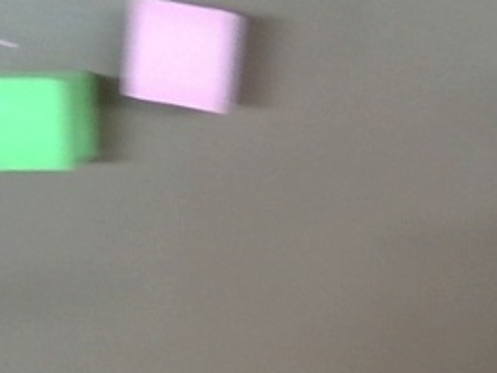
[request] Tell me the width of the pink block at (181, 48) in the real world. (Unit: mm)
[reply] 71 mm.
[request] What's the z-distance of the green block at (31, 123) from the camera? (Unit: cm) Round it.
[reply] 47 cm.
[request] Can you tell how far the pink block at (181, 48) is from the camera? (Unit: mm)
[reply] 458 mm.
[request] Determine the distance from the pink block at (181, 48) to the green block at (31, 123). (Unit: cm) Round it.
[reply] 11 cm.
